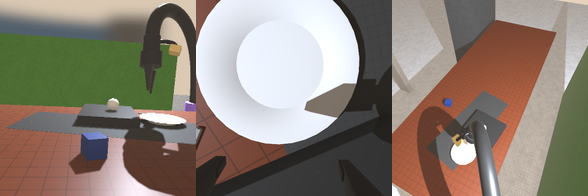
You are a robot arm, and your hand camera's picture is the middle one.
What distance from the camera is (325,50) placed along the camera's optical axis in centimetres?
22.4

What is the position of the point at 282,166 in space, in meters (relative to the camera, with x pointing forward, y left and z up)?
(0.224, 0.011, -0.065)

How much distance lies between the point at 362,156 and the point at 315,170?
0.049 m

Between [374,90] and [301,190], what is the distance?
127mm

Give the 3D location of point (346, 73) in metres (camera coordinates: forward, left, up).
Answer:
(0.225, -0.050, 0.024)

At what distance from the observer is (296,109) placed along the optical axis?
0.754 ft

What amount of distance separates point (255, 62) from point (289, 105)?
0.052 m

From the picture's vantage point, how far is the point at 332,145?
23.0 centimetres

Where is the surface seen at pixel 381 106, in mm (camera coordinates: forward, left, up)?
(254, -96, -10)

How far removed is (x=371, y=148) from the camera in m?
0.230

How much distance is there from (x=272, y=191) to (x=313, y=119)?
0.249ft

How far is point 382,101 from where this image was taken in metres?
0.252

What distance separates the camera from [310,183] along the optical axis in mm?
225

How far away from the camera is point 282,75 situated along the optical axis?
22.3 centimetres

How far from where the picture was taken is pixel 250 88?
22.0cm

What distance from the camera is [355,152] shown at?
22.8 cm
